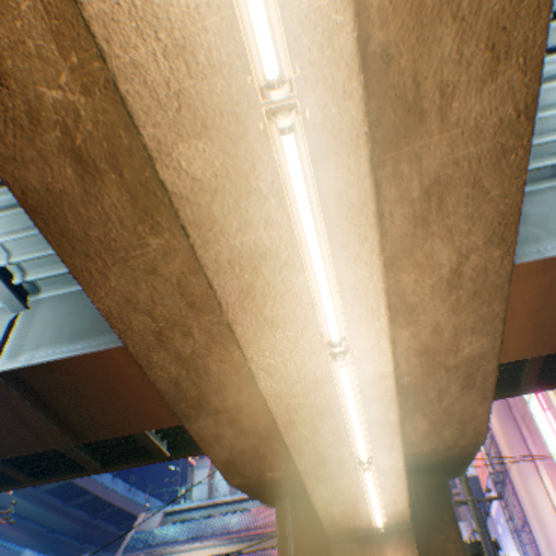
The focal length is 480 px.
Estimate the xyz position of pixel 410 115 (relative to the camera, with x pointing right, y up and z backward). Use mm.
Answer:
(1081, 1279, -4037)

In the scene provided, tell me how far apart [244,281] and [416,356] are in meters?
2.84

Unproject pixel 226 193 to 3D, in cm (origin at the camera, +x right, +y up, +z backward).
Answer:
(-36, 59, -372)

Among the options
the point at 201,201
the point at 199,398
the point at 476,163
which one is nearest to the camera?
the point at 201,201

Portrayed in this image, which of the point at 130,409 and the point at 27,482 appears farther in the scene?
the point at 27,482

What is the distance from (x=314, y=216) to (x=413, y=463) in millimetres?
6295

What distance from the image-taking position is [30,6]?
3541 millimetres

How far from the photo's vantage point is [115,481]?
4602 cm

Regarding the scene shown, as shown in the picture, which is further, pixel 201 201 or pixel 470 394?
pixel 470 394

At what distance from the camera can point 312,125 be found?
3.42 m

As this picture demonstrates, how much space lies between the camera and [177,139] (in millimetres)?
3456

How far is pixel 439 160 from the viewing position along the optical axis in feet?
14.1

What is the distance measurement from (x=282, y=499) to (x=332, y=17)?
911 cm

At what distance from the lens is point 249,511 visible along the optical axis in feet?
87.7

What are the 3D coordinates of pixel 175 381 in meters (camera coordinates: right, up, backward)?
(-1.28, -1.34, -6.07)

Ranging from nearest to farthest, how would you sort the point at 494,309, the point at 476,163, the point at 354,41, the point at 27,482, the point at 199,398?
1. the point at 354,41
2. the point at 476,163
3. the point at 494,309
4. the point at 199,398
5. the point at 27,482

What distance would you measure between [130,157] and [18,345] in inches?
180

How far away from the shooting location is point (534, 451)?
20809 mm

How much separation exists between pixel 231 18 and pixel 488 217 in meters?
2.97

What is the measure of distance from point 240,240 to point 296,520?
7110 millimetres

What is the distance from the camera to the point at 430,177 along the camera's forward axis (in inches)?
173

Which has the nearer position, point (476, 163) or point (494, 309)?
point (476, 163)

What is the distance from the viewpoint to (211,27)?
3.05 metres
